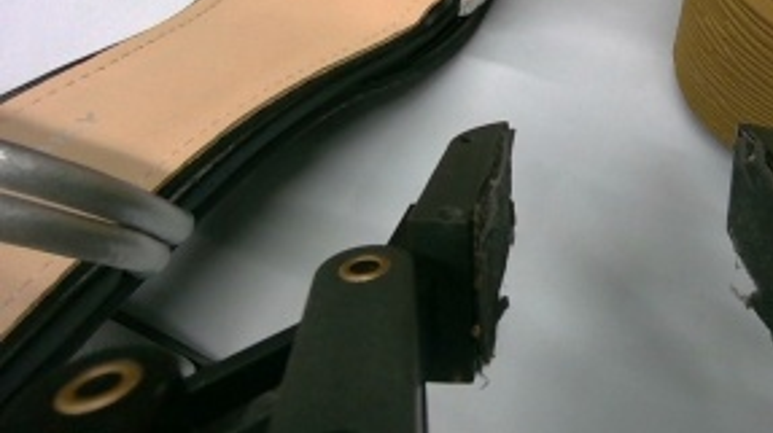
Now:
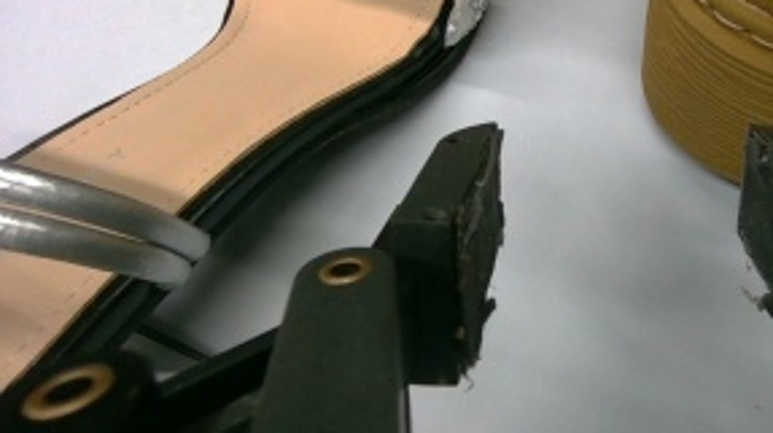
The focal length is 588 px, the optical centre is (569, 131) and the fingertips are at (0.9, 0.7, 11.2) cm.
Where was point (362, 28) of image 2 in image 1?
out of view
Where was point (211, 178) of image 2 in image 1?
[196, 151]
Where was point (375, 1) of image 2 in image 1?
out of view
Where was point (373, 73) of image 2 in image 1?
[379, 41]
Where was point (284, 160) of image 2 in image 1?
[279, 133]
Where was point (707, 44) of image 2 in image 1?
[762, 23]
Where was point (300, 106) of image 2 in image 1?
[299, 73]
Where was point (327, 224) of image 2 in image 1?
[324, 204]
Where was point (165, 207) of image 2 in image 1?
[141, 183]
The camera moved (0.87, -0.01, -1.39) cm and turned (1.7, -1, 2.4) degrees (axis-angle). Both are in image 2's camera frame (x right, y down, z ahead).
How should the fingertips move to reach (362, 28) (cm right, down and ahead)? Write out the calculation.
In image 1: out of view, so can't triangulate
Estimated depth ≈ 17.1 cm
Right of the camera = (x - centre x) · depth / focal length = (362 - 569) · 17.1 / 588 = -6.0 cm
Down from the camera = (y - centre y) · depth / focal length = (28 - 131) · 17.1 / 588 = -3.0 cm
Offset = (right, down, depth) - fingertips = (-6.0, -3.0, 17.1) - (0.9, 0.7, 11.2) = (-6.9, -3.7, 5.9) cm
Is that point where the fingertips would close? no
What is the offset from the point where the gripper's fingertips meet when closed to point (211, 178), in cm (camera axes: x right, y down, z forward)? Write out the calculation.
In image 1: (196, 151)
Lens distortion: small
Without the rotation = (196, 151) rotated by (-1.7, 1, -2.4) degrees = (211, 183)
Disparity in y = 183 - 178 = 5 px, too small to triangulate
Estimated depth ≈ 12.1 cm
Right of the camera = (x - centre x) · depth / focal length = (211 - 569) · 12.1 / 588 = -7.4 cm
Down from the camera = (y - centre y) · depth / focal length = (178 - 131) · 12.1 / 588 = 1.0 cm
Offset = (right, down, depth) - fingertips = (-7.4, 1.0, 12.1) - (0.9, 0.7, 11.2) = (-8.3, 0.3, 0.9) cm
Is that point where the fingertips would close? no
